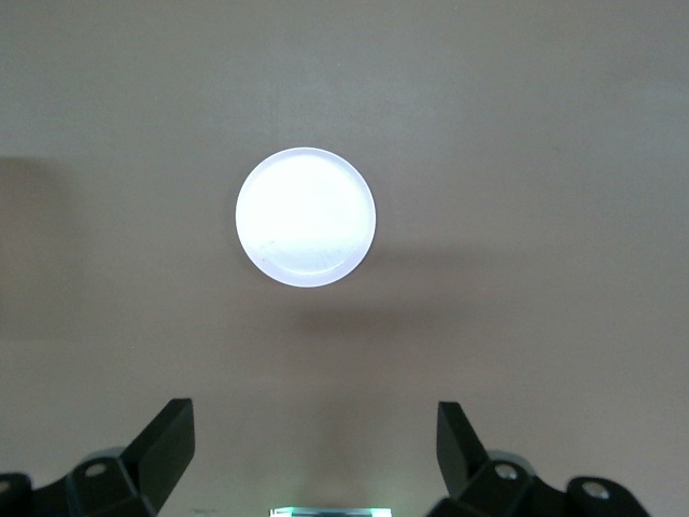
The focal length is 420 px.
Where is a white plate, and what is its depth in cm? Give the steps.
Location: (305, 204)
Endpoints: (236, 217), (375, 217)
Span in pixels = 375 - 236 = 139 px
True span ≈ 18.4 cm
Distance = focal length × true span / span in pixels = 420 × 18.4 / 139 = 55.6 cm
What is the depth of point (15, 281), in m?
0.586
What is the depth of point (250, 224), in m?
0.559
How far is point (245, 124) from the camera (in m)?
0.542
